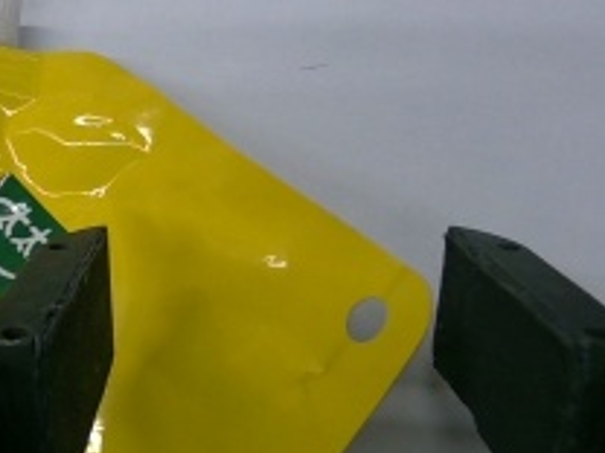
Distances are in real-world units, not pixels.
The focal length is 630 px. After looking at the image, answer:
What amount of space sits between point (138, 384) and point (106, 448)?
0.036 ft

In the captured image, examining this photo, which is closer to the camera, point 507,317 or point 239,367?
point 507,317

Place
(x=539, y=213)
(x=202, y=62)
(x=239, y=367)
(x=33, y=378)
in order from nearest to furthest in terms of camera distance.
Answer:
1. (x=33, y=378)
2. (x=239, y=367)
3. (x=539, y=213)
4. (x=202, y=62)

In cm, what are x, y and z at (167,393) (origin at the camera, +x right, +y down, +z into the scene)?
(-2.3, 2.8, 10.3)

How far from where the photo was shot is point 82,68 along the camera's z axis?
0.139 meters

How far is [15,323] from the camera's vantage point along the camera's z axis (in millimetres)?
65

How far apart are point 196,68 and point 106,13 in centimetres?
3.3

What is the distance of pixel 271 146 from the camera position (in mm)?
142

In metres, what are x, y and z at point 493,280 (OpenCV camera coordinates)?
(0.024, 0.007, 0.084)

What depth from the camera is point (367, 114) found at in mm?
145

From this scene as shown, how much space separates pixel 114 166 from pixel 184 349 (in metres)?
0.043

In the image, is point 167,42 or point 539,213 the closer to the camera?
point 539,213

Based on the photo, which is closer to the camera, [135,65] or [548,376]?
[548,376]

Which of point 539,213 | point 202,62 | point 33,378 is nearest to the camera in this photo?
point 33,378

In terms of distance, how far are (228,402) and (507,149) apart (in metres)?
0.079

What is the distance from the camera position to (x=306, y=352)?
0.111m

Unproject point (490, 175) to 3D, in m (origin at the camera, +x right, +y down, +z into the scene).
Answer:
(0.038, -0.011, 0.137)

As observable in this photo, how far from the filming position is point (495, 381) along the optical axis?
8.4 centimetres

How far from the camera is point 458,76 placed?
0.149m

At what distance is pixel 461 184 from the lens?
0.136 metres

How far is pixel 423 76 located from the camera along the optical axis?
0.491ft

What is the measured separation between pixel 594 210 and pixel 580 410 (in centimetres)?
7.3

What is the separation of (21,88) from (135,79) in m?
0.026
